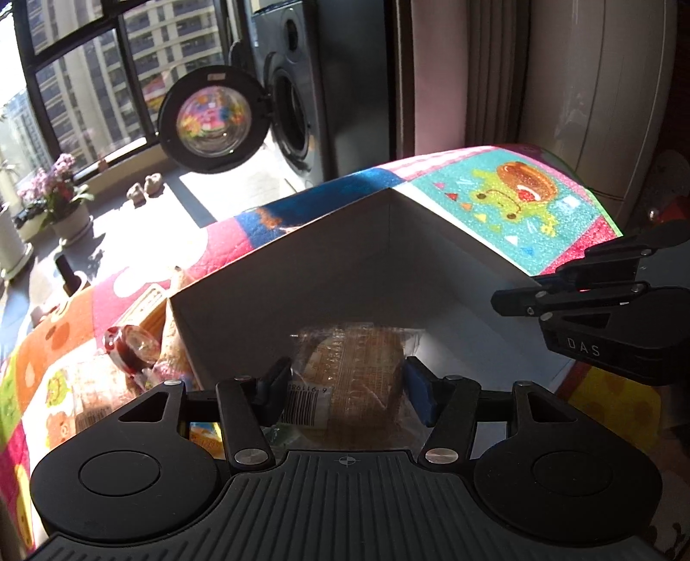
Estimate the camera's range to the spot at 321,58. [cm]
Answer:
73.0 cm
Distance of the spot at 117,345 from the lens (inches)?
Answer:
7.9 in
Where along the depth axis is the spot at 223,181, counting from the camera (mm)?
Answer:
1611 mm
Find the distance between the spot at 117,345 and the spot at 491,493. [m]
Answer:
0.256 m
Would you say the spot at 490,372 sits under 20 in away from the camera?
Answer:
yes
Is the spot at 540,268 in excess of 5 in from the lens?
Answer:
yes
